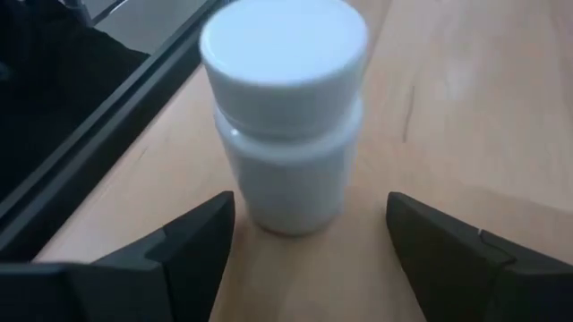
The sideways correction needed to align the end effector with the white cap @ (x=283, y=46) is 0.4 inches to the left.
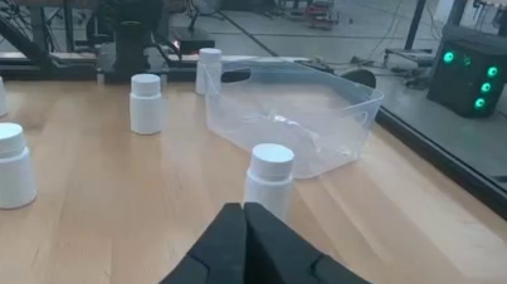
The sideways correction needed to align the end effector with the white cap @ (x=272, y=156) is 1.9 inches to the right.
